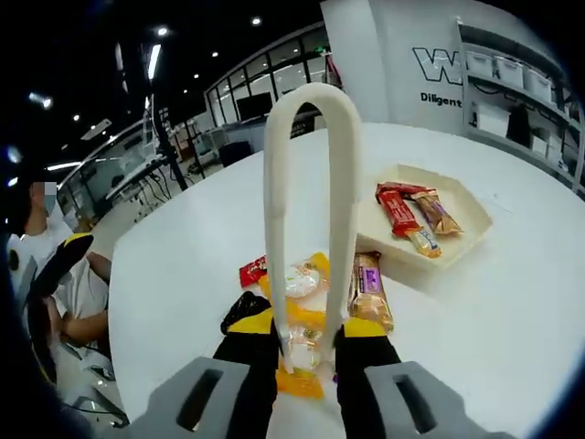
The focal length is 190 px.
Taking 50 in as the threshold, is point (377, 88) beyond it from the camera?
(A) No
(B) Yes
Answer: (B) Yes
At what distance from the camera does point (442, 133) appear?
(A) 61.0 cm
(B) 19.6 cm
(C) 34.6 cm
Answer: (A) 61.0 cm
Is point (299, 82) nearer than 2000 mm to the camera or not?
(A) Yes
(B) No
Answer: (B) No
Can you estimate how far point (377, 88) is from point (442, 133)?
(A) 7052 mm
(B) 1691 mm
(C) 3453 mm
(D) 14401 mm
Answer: (B) 1691 mm
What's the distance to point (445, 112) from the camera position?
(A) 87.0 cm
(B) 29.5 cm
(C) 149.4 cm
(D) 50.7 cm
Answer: (C) 149.4 cm
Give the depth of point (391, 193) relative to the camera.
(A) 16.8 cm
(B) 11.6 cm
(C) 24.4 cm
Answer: (C) 24.4 cm
